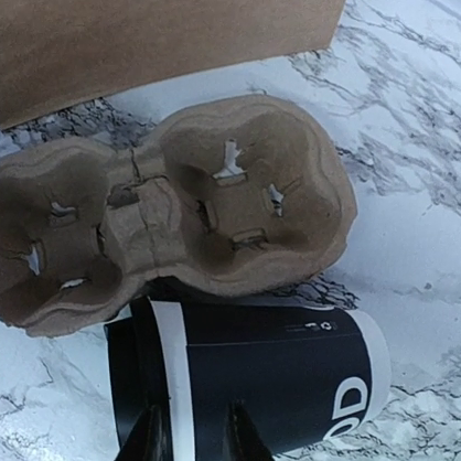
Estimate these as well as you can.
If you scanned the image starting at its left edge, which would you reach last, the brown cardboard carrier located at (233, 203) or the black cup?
The black cup.
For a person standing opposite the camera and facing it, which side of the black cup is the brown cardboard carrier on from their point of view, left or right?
Right.
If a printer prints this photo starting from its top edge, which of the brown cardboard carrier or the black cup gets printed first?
The brown cardboard carrier.
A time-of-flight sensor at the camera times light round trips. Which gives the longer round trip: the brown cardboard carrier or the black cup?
The brown cardboard carrier.
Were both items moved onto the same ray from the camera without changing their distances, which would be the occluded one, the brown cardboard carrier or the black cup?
The brown cardboard carrier.
